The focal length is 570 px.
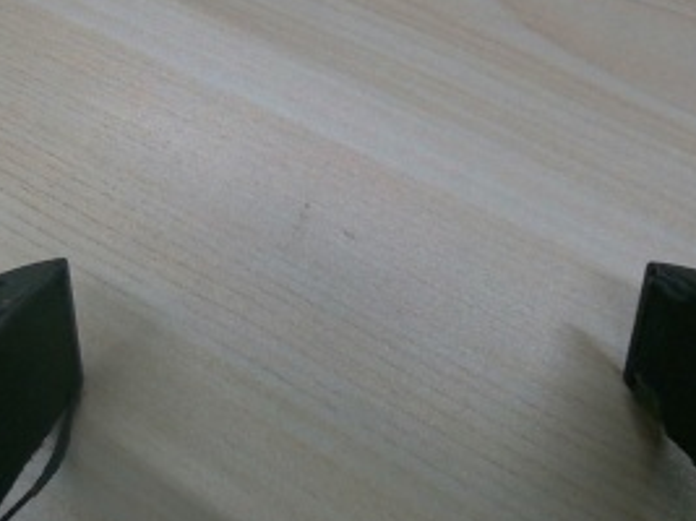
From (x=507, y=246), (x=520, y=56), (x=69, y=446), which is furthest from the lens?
(x=520, y=56)

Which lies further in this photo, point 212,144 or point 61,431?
point 212,144

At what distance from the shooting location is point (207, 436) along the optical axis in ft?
0.315

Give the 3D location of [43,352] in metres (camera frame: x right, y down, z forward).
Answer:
(-0.040, 0.012, 0.071)

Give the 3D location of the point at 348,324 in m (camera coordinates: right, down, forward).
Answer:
(0.000, 0.012, 0.106)

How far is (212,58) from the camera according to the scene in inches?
5.11

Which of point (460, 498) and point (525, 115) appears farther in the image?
point (525, 115)

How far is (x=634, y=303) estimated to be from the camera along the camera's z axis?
0.369 ft

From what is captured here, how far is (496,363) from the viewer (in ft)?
0.346

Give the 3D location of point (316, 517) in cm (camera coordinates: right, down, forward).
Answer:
(-0.5, 4.1, 9.3)

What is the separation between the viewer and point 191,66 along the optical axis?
0.128 meters

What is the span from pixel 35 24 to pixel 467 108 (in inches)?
4.18

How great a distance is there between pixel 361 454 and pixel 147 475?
3.6 centimetres

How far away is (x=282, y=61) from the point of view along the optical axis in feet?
0.430

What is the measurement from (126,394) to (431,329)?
5.6 cm

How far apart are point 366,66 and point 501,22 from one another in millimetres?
37

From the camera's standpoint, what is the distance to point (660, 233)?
119 mm

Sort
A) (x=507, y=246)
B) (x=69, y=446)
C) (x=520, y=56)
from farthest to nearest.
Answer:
(x=520, y=56)
(x=507, y=246)
(x=69, y=446)

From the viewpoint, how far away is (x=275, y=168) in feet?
0.390

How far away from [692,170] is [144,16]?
0.130 m

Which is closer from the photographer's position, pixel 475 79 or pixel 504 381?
pixel 504 381

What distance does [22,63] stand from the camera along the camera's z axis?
126 millimetres
